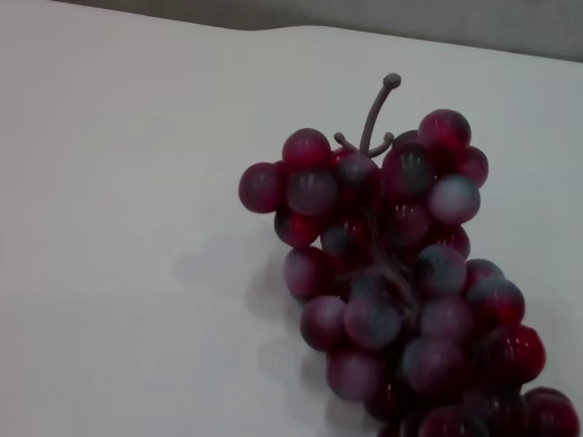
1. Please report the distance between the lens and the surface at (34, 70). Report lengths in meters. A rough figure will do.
roughly 0.40 m
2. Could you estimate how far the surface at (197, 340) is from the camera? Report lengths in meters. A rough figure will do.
roughly 0.26 m
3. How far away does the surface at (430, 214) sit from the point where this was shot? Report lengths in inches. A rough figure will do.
roughly 9 in
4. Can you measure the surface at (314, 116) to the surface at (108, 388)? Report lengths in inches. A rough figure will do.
roughly 8 in
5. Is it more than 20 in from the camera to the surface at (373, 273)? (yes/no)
no
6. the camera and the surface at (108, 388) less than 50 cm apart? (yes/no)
yes
